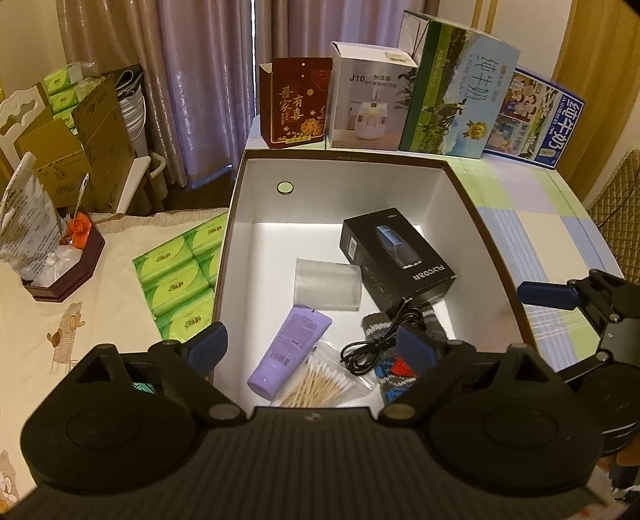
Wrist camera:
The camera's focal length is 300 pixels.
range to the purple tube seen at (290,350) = 26.5 centimetres
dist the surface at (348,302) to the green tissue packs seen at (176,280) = 37.4 centimetres
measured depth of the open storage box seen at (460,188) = 29.8 centimetres
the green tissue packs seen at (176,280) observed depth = 53.3 centimetres
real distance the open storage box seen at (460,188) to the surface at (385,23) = 123.6 centimetres
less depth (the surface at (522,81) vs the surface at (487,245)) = the surface at (487,245)
